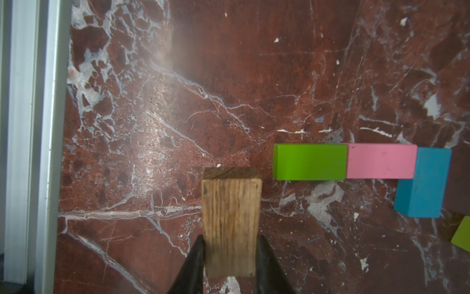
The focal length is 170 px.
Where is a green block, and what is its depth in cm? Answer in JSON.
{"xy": [301, 161], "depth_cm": 14.3}
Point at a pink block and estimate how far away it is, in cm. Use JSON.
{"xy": [374, 160], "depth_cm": 14.4}
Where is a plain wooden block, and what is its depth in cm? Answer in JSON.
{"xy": [230, 185], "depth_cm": 7.8}
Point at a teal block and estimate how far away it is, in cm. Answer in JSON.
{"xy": [420, 192], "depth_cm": 14.8}
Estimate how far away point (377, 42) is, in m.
0.149
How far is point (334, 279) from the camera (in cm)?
17.2
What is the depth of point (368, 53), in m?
0.149
